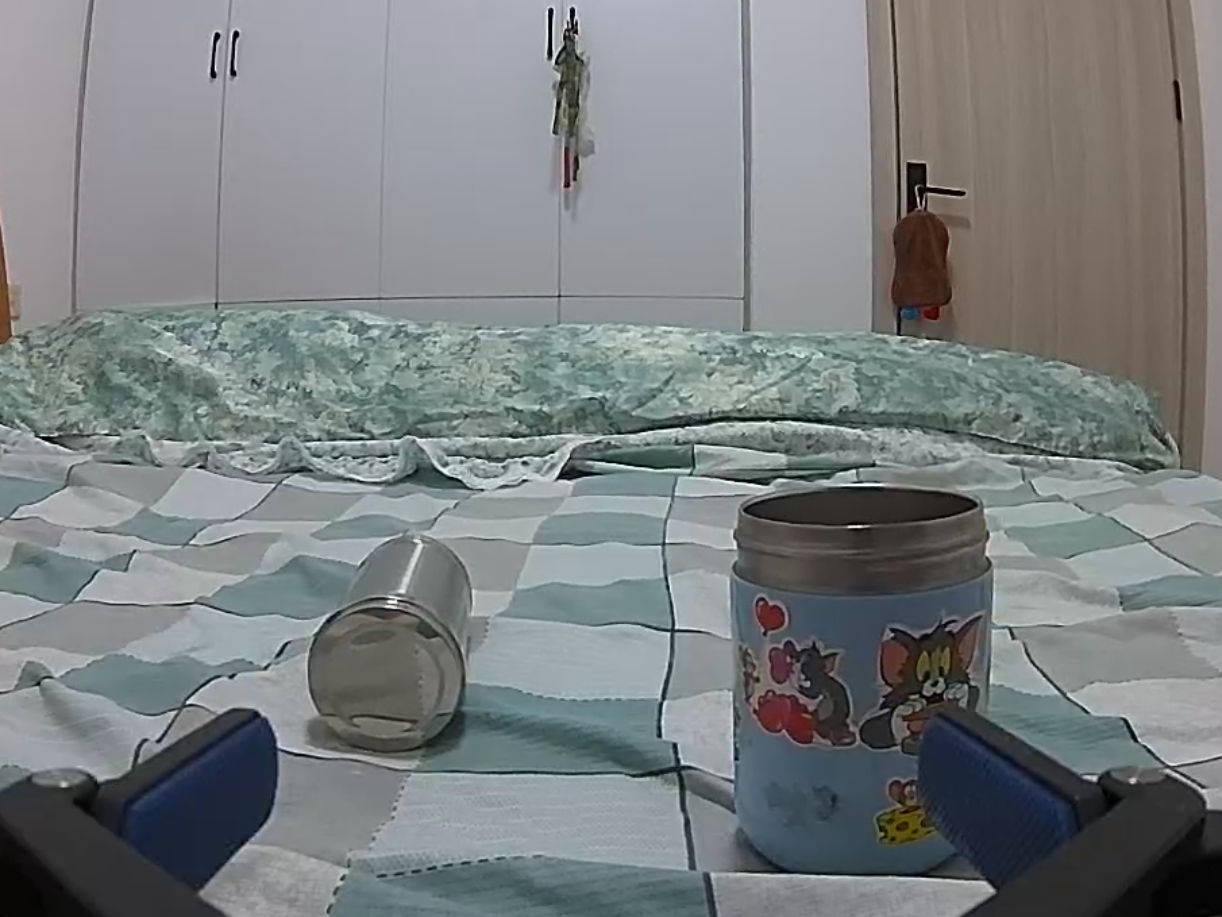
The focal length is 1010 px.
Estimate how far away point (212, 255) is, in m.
2.379
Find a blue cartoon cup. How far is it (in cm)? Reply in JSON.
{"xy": [859, 688], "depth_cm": 27.1}
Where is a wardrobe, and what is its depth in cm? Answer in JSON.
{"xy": [417, 12], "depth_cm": 228.8}
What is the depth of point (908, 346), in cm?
126.5
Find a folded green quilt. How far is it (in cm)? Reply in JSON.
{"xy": [552, 384], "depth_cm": 121.5}
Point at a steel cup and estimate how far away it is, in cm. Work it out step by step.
Location: (393, 644)
Edges: (313, 637), (467, 649)
Apparent span = sqrt((467 - 313)**2 + (649 - 637)**2) = 154 px
Actual span ~ 6.3 cm
Distance = focal length * actual span / apparent span = 1010 * 6.3 / 154 = 41.3 cm
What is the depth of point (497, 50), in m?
2.294
